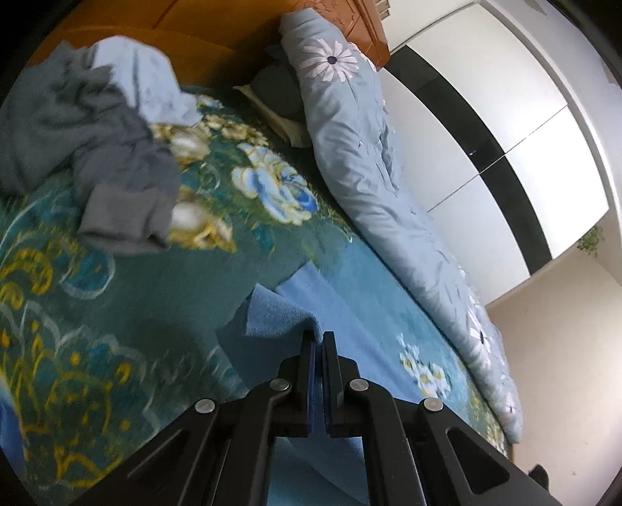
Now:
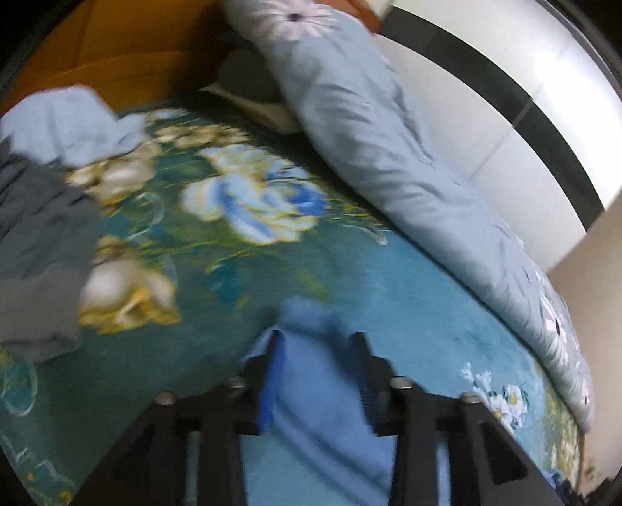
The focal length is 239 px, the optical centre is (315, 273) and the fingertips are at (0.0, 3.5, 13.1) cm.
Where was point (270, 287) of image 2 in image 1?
[287, 247]
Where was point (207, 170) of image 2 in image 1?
[245, 161]
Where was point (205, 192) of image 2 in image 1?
[245, 177]
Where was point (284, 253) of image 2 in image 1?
[293, 230]
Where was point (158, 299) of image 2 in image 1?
[222, 235]
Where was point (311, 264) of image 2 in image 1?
[309, 241]
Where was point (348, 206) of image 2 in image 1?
[331, 211]
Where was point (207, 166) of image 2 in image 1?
[245, 158]
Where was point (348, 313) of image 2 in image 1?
[328, 275]
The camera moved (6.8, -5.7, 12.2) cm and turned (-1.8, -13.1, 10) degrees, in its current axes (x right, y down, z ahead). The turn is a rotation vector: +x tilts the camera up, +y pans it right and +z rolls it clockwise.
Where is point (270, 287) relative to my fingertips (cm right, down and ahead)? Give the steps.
Match in image 1: (287, 247)
Lens distortion: small
Without the rotation = (287, 247) rotated by (1.8, 13.1, -10) degrees = (337, 240)
Shift in x = 337 - 270 = 67 px
Pixels from centre = 337 - 315 = 22 px
Depth = (focal length · move right - pixels from centre · move ahead) / shift = (239 · 6.8 - 22 · 12.2) / 67 = (1625.2 - 268.4) / 67 = 1356.8 / 67 = 20.3 cm
Right of the camera = (x - centre x) · depth / focal length = (270 - 315) · 20.3 / 239 = -3.8 cm
Down from the camera = (y - centre y) · depth / focal length = (287 - 273) · 20.3 / 239 = 1.2 cm
Offset = (right, down, depth) - fingertips = (-3.8, 1.2, 20.3) - (0.0, 3.5, 13.1) = (-3.8, -2.3, 7.2) cm
Between the fingers? no
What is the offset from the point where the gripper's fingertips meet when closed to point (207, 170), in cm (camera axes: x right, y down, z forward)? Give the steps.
Match in image 1: (245, 161)
Lens distortion: noticeable, but triangulation still works here
Without the rotation = (245, 161) rotated by (1.8, 13.1, -10) degrees = (283, 166)
Shift in x = 283 - 207 = 76 px
Pixels from centre = 283 - 315 = -32 px
Depth = (focal length · move right - pixels from centre · move ahead) / shift = (239 · 6.8 - (-32) · 12.2) / 76 = (1625.2 - (-390.4)) / 76 = 2015.6 / 76 = 26.5 cm
Right of the camera ≈ -14.0 cm
Down from the camera ≈ -13.3 cm
Offset = (right, down, depth) - fingertips = (-14.0, -13.3, 26.5) - (0.0, 3.5, 13.1) = (-14.0, -16.8, 13.4) cm
Between the fingers? no
